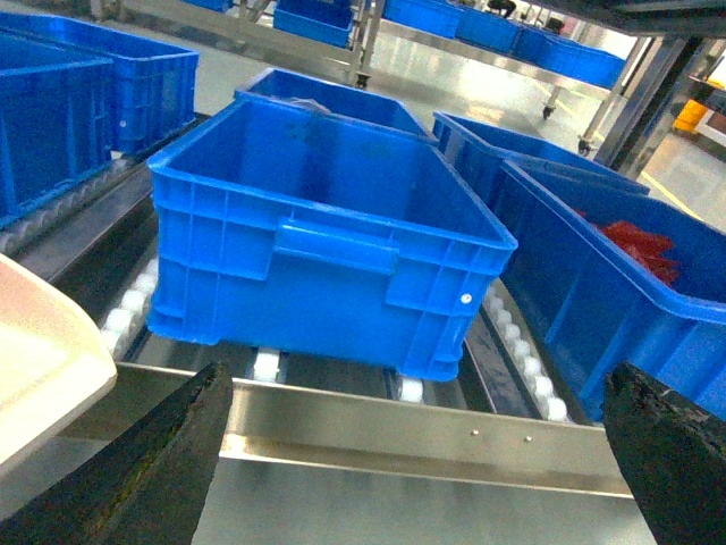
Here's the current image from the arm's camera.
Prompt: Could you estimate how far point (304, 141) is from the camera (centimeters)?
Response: about 74.4cm

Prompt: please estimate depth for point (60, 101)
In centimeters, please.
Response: about 59.0cm

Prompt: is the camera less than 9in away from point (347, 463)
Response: no

